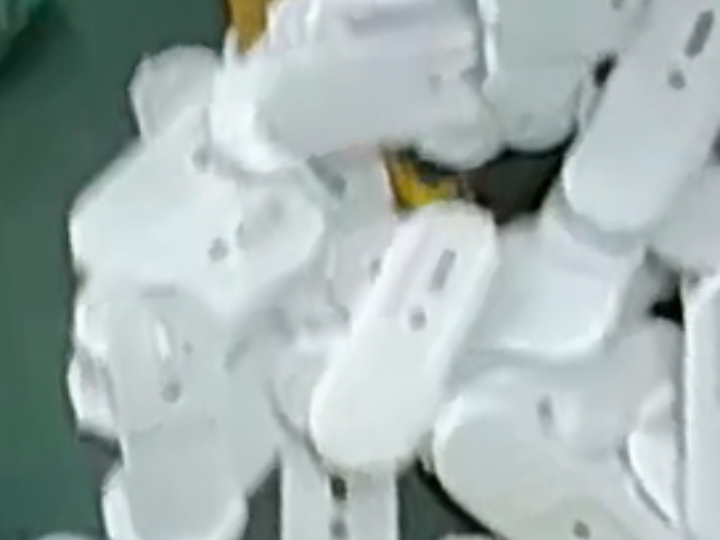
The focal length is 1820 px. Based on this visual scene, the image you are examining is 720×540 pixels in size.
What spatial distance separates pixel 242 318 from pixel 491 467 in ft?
0.163

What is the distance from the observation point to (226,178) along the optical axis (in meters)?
0.320

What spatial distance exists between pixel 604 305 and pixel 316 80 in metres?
0.062

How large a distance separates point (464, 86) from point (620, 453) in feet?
0.222

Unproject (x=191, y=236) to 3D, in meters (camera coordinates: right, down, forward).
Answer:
(-0.029, -0.006, 0.319)

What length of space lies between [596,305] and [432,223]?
3.1cm

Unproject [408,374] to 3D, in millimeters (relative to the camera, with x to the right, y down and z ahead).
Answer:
(8, 18, 313)

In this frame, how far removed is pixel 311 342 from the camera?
31.6 centimetres

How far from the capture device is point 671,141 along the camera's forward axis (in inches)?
12.50

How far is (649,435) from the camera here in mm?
313

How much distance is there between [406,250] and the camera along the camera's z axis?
12.51 inches

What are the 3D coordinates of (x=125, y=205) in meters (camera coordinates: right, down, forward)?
(-0.042, -0.012, 0.322)

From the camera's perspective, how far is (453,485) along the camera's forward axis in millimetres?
311

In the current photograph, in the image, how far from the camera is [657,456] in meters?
0.314

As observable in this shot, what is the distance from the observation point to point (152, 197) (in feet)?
1.055

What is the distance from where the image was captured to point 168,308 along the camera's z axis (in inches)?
12.25

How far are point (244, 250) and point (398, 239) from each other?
0.027 meters

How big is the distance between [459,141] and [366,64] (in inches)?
0.83
